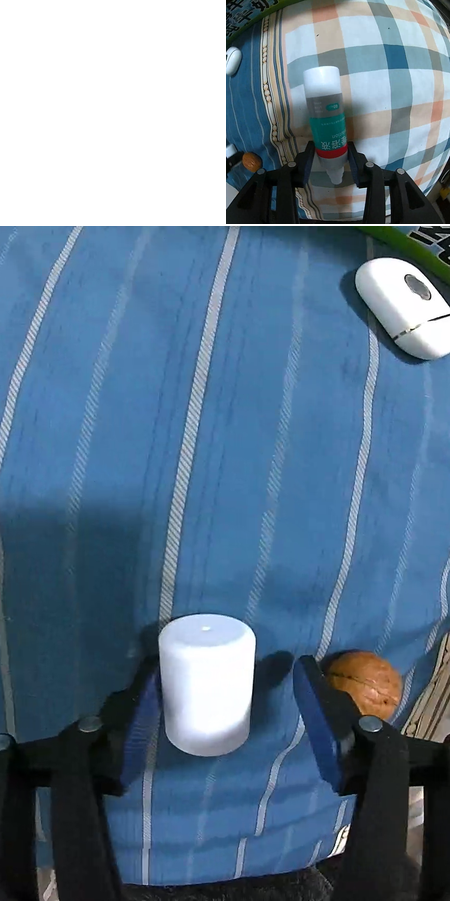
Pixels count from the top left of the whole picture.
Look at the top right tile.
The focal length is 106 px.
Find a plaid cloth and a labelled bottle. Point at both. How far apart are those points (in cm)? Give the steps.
Plaid cloth: at (400, 86), depth ≈ 9.1 cm
Labelled bottle: at (326, 110), depth ≈ 8.4 cm
Gap in the image plane ≈ 8.1 cm
Depth gap = 9.1 - 8.4 = 0.7 cm
Straight-line distance = sqrt(gap in the image plane^2 + depth gap^2) = sqrt(8.1^2 + 0.7^2) = 8.1 cm
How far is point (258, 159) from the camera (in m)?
0.137
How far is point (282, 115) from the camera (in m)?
0.113
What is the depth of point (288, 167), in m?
0.070
